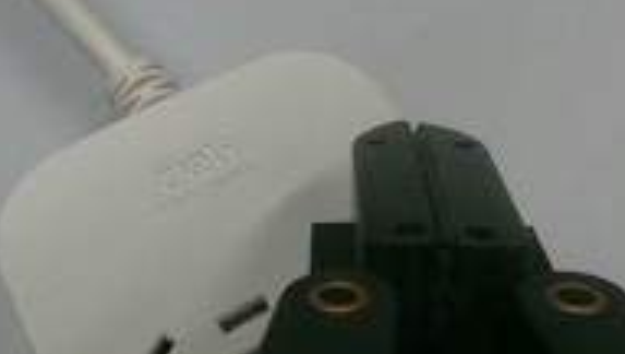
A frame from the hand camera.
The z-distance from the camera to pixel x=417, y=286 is 81mm.
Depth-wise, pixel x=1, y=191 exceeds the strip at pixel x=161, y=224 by 38mm.
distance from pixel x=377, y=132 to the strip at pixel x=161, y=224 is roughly 37mm
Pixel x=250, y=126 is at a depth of 121mm.
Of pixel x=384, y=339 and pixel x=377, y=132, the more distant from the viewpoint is pixel x=377, y=132.
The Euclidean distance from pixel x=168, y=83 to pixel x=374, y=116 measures 41mm.
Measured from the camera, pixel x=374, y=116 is 122mm away.
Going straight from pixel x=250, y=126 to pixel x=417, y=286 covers 50mm.
